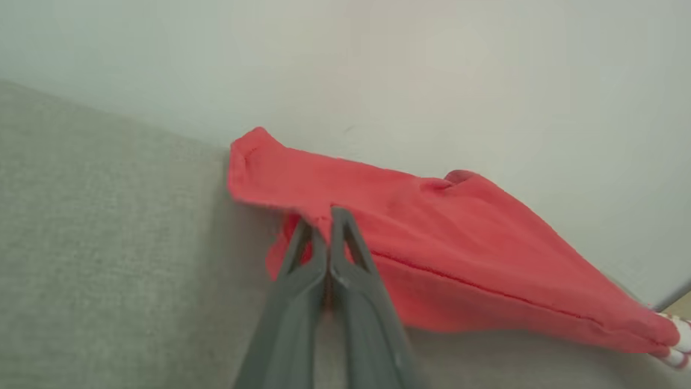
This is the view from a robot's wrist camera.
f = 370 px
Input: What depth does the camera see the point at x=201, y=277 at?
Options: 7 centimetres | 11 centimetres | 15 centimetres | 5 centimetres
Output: 15 centimetres
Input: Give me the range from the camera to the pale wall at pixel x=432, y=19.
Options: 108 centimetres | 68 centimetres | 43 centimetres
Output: 43 centimetres
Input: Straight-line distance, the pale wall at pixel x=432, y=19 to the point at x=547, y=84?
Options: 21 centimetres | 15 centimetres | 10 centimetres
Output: 21 centimetres
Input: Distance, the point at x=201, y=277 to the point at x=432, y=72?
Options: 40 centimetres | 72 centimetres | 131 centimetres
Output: 40 centimetres
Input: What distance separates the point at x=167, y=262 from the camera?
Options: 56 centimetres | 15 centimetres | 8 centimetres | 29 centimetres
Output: 15 centimetres
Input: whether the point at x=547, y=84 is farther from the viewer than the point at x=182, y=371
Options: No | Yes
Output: Yes
